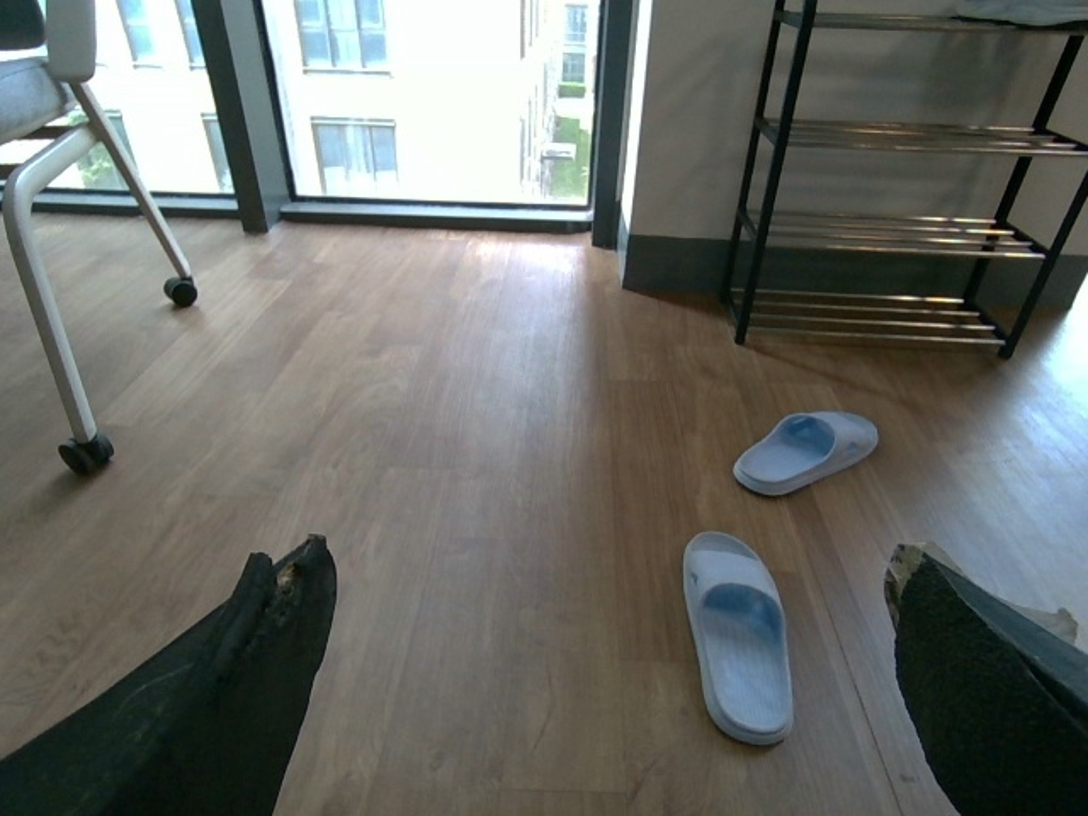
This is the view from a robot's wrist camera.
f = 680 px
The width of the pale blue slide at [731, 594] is 93 mm.
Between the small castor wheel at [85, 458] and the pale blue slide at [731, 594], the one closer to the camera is the pale blue slide.
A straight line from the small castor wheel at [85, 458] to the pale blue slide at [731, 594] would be 821 mm long.
